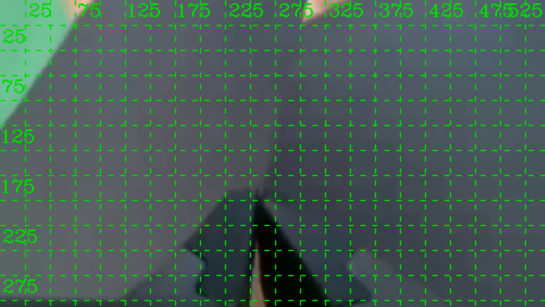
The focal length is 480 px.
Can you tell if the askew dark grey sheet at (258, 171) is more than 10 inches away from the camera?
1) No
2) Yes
1) No
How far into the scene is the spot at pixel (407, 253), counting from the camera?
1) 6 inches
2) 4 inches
1) 6 inches
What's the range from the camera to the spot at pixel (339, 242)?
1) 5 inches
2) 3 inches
2) 3 inches
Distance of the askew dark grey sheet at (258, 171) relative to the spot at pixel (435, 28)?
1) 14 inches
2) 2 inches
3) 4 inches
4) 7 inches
3) 4 inches
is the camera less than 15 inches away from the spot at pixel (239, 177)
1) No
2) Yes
2) Yes
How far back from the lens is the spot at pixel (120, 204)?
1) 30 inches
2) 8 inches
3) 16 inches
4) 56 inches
2) 8 inches
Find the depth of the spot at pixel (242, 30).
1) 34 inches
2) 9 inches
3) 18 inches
2) 9 inches
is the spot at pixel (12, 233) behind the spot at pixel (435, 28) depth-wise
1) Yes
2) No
1) Yes
